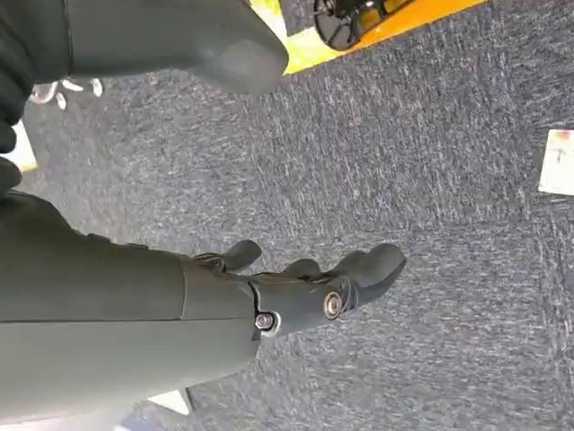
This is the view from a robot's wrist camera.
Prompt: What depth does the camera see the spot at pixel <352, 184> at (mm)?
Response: The spot at pixel <352, 184> sits about 559 mm away.

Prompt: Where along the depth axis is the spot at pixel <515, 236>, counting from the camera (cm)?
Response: The spot at pixel <515, 236> sits about 46.1 cm away.

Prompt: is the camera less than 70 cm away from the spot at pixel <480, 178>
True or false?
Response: true

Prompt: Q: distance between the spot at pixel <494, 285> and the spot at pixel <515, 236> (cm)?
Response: Close to 6.9 cm.

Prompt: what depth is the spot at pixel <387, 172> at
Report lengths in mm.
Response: 530 mm, roughly.

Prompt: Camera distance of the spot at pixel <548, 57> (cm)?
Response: Looks like 41.1 cm.

